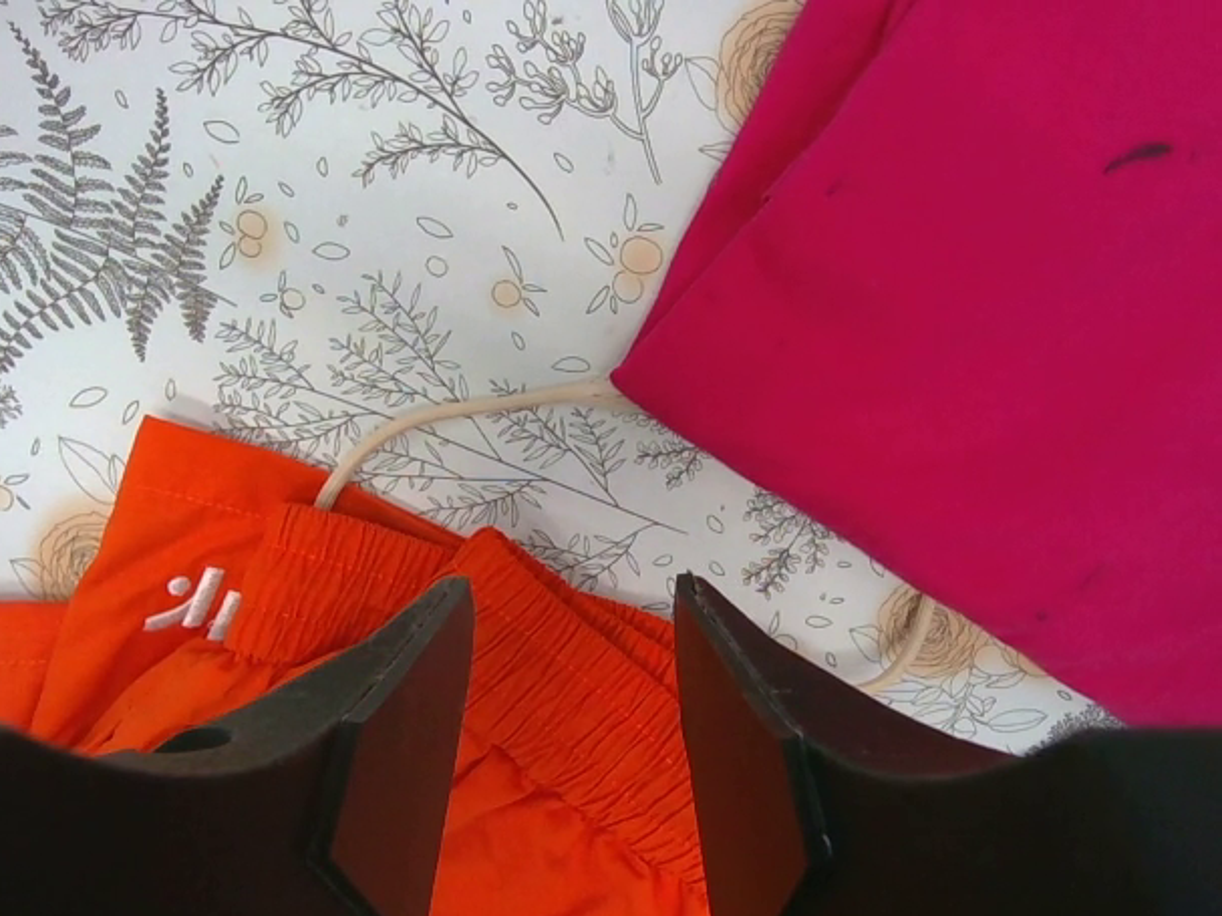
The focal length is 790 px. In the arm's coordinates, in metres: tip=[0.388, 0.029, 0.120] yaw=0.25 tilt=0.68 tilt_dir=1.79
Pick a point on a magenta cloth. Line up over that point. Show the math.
Magenta cloth: pixel (981, 302)
Going straight down, the gripper lands at: (568, 487)
Gap right in the image ≈ 0.116 m
Gap up in the image ≈ 0.058 m
Image right, in the arm's axes = (cos(yaw), sin(yaw)) = (cos(0.25), sin(0.25)) = (0.969, 0.247)
Image up, in the arm's axes = (-sin(yaw), cos(yaw)) = (-0.247, 0.969)
Move = gap right × image right + gap up × image up = 0.116 × (0.969, 0.247) + 0.058 × (-0.247, 0.969) = (0.098, 0.085) m
New position = tip + move = (0.388, 0.029) + (0.098, 0.085) = (0.486, 0.114) m
Distance to move = √(0.098² + 0.085²) = 0.130 m
Already lined up (within 0.02 m)? 0.130 ≥ 0.02, so no
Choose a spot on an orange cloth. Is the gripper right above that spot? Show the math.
Orange cloth: pixel (558, 808)
Going straight down, the gripper lands at: (568, 487)
Gap right in the image ≈ -0.003 m
Gap up in the image ≈ -0.095 m
Image right, in the arm's axes = (cos(yaw), sin(yaw)) = (cos(0.25), sin(0.25)) = (0.969, 0.247)
Image up, in the arm's axes = (-sin(yaw), cos(yaw)) = (-0.247, 0.969)
Move = gap right × image right + gap up × image up = -0.003 × (0.969, 0.247) + (-0.095) × (-0.247, 0.969) = (0.021, -0.093) m
New position = tip + move = (0.388, 0.029) + (0.021, -0.093) = (0.409, -0.064) m
Distance to move = √(0.021² + (-0.093)²) = 0.095 m
Lined up (within 0.02 m)? 0.095 ≥ 0.02, so no
